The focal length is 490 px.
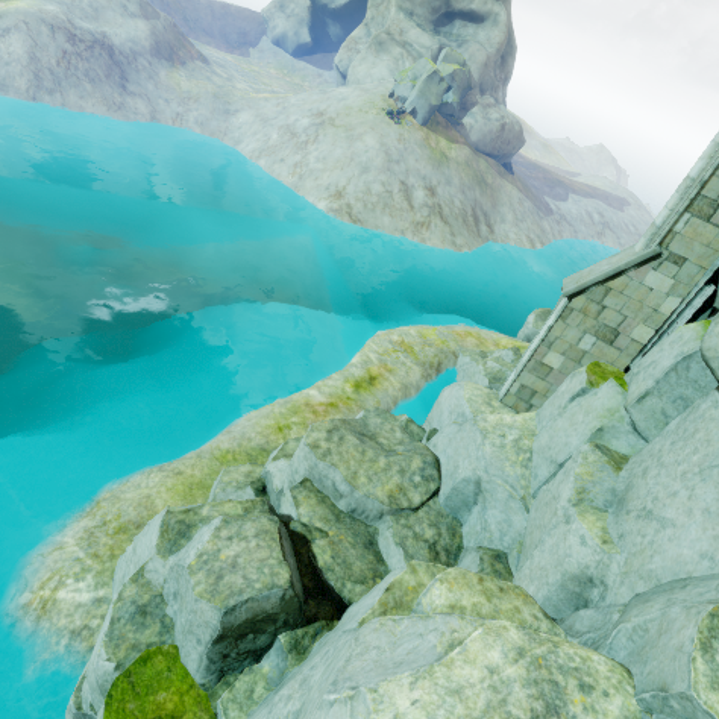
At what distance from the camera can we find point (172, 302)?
94.3ft

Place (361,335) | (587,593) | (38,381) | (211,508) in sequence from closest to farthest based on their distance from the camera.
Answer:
(587,593) → (211,508) → (38,381) → (361,335)

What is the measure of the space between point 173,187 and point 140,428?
23.4 m

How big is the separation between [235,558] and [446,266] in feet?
103

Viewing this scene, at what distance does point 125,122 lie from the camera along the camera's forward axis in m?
34.9

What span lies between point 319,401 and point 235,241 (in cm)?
1773

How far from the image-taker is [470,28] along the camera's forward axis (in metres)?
44.4

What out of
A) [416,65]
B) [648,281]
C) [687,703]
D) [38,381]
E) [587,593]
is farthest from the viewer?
[416,65]

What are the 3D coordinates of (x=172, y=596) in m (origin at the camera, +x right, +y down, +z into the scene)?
(-3.30, 4.17, 8.91)

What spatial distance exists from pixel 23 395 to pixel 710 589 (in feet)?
70.9

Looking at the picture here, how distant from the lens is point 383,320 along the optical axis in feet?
98.9

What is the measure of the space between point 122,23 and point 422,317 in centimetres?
3474

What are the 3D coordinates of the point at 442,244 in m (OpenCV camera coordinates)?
(6.43, -8.96, 37.00)

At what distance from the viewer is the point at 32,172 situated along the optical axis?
1163 inches

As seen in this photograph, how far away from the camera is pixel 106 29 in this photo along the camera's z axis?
37186mm

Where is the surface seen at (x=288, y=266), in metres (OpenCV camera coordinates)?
(-4.75, -6.41, 32.67)

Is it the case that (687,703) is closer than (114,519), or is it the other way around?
(687,703)

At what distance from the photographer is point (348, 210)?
34.8m

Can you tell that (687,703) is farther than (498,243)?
No

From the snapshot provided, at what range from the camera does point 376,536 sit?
10572mm

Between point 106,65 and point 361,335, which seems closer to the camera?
point 361,335

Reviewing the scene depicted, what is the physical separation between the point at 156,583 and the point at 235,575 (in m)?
1.82

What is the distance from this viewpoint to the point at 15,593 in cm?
1137
